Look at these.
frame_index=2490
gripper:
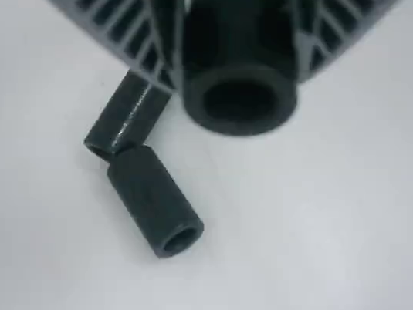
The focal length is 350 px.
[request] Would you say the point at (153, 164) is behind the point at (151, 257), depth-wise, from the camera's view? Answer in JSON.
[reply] {"result": false}
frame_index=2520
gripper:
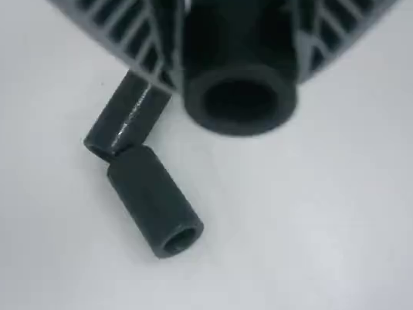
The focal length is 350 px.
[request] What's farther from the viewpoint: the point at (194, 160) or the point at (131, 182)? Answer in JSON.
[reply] {"result": "point at (194, 160)"}
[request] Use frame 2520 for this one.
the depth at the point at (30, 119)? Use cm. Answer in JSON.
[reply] {"result_cm": 22.4}
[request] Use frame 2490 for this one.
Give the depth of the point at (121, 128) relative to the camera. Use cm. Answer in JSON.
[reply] {"result_cm": 19.7}
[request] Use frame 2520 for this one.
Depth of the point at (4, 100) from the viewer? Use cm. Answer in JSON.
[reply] {"result_cm": 21.9}
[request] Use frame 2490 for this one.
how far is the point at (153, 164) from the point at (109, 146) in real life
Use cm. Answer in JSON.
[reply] {"result_cm": 2.7}
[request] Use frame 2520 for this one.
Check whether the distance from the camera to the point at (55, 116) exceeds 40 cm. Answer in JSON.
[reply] {"result": false}
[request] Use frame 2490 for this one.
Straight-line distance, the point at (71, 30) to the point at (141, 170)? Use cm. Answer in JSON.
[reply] {"result_cm": 9.1}
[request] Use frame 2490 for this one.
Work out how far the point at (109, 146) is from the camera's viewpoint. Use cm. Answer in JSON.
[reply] {"result_cm": 19.7}
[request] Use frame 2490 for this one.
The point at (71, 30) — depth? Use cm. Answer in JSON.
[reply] {"result_cm": 20.3}
